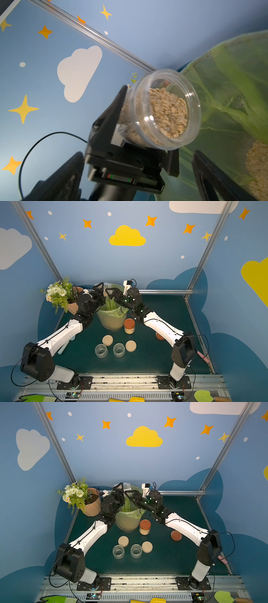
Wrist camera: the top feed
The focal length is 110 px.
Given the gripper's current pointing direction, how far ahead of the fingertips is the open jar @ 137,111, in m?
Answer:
approximately 0.027 m
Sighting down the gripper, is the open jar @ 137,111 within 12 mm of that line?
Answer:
no
